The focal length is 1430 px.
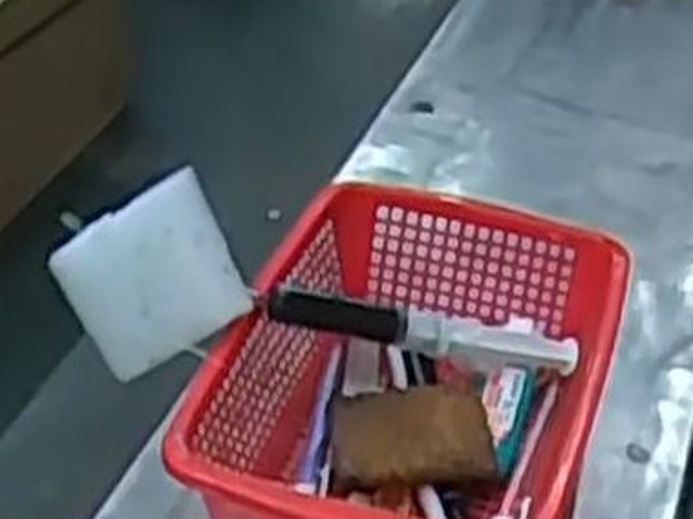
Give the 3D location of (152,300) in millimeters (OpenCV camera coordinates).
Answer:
(-79, 17, 579)

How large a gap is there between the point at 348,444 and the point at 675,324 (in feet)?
0.702

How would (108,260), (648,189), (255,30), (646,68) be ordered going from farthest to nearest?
(255,30) > (646,68) > (648,189) > (108,260)

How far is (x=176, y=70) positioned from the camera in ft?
4.004

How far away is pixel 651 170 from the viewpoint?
875 millimetres

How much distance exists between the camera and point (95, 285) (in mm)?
588

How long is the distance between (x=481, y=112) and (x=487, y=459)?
343mm

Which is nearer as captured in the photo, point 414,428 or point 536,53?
point 414,428

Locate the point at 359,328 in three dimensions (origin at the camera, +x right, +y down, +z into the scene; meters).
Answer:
(0.006, 0.030, 0.620)

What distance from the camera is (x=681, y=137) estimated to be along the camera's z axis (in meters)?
0.892

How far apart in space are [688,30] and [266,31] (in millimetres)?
352

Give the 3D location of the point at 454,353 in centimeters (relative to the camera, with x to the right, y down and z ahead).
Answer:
(4.8, 4.2, 63.7)

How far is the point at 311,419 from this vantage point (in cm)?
63.5

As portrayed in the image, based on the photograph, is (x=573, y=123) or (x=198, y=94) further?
(x=198, y=94)

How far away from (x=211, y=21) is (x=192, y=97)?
82 mm

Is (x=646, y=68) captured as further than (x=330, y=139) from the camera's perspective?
No

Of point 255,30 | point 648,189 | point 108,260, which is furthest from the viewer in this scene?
point 255,30

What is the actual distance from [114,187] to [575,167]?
27.8cm

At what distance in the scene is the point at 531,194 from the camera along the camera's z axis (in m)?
0.845

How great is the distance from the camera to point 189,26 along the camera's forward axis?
1.192 meters

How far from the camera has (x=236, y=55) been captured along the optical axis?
3.943 ft

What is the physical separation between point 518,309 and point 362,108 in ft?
1.867

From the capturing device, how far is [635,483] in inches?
24.39
